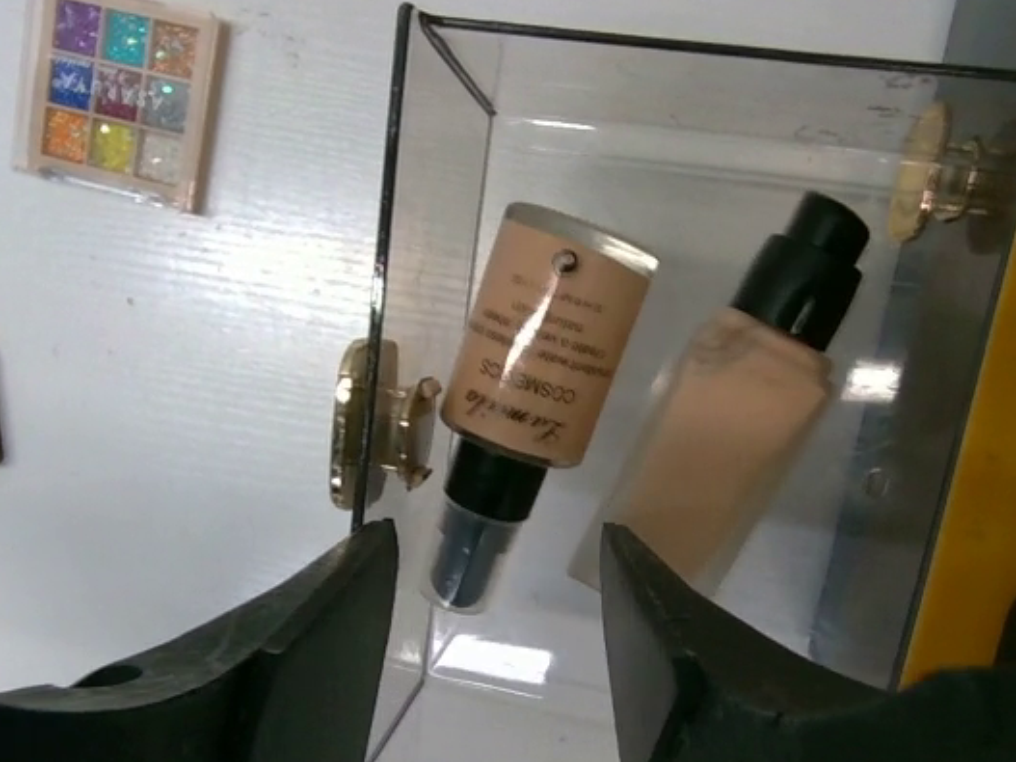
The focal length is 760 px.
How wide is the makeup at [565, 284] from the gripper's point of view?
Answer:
That'd be about 3.3 cm.
